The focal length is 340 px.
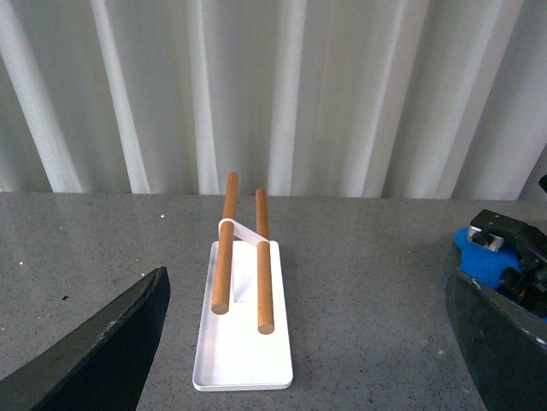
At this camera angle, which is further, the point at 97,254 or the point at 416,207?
the point at 416,207

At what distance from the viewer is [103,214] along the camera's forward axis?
63.4 centimetres

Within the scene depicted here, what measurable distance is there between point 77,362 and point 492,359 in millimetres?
91

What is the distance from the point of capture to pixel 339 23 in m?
0.559

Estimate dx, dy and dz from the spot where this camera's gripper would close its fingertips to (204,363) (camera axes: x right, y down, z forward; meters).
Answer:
(-0.085, 0.148, 0.276)

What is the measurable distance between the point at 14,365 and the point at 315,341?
0.337 m

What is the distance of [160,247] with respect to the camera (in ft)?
1.823

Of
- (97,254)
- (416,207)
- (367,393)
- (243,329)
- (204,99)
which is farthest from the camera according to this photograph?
(416,207)

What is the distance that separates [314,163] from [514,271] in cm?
39.2

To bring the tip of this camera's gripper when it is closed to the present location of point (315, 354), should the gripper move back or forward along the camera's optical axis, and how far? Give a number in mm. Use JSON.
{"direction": "forward", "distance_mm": 296}

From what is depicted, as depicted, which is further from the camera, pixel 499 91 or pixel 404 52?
pixel 499 91

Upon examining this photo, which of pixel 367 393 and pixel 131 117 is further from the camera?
pixel 131 117

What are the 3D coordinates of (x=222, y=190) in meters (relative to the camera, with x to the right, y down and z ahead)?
(-0.105, -0.042, 0.707)

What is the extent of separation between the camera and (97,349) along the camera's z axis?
0.067 m

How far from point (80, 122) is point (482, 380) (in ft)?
2.381

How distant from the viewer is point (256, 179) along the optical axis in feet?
2.415

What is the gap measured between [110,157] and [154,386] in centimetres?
49.9

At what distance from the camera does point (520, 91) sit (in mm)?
633

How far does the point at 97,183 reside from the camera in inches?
28.30

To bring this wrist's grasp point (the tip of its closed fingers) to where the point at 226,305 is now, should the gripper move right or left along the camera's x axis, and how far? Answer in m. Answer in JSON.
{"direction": "left", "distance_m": 0.047}

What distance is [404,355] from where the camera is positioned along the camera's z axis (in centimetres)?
40.2

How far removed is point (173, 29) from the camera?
22.24 inches

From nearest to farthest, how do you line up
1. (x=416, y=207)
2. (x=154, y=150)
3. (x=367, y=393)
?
(x=367, y=393) < (x=154, y=150) < (x=416, y=207)

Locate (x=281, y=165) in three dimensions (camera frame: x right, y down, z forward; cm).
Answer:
(1.7, -9.0, 68.4)

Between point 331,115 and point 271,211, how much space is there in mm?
216

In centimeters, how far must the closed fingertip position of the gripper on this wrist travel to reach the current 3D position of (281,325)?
34.6

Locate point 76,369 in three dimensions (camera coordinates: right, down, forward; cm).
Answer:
(-3.6, 2.9, 6.1)
